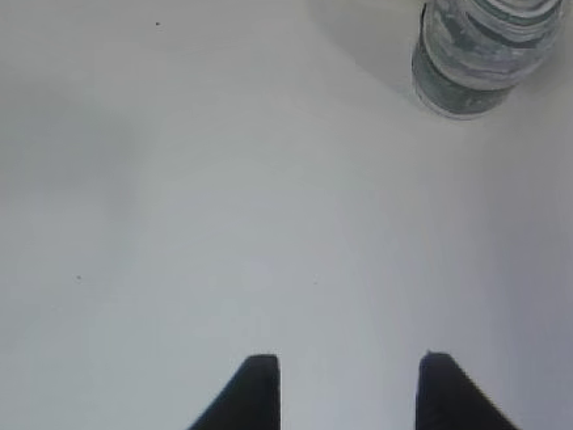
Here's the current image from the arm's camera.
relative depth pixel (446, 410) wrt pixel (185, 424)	-11.9 inches
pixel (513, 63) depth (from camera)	10.9 inches
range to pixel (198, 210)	15.8 inches
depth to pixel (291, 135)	15.6 inches
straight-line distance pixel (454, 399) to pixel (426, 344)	11.5 inches
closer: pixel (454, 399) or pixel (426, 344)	pixel (454, 399)
